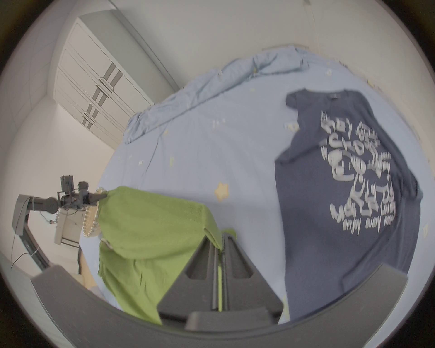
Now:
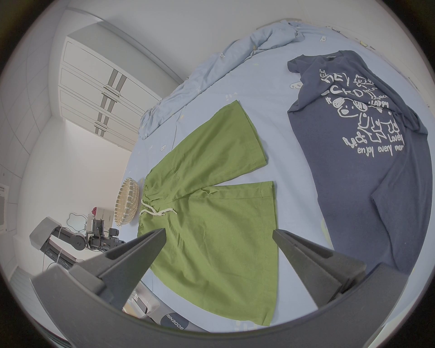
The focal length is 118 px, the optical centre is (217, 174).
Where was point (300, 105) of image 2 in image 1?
[291, 155]
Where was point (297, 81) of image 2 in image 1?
[293, 121]
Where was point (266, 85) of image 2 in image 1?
[258, 119]
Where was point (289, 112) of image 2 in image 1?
[276, 162]
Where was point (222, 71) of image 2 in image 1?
[216, 90]
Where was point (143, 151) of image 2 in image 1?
[122, 158]
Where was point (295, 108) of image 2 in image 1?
[284, 159]
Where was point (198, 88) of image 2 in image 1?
[188, 103]
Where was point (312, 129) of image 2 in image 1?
[299, 191]
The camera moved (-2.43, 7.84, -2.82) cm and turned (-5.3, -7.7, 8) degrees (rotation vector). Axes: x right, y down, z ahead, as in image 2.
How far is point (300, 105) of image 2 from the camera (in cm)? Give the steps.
In image 1: (291, 155)
Lens distortion: too large to triangulate
Estimated depth ~ 20.0 cm
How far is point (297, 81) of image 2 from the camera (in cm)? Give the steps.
In image 1: (293, 121)
Lens distortion: too large to triangulate
Estimated depth ~ 23.1 cm
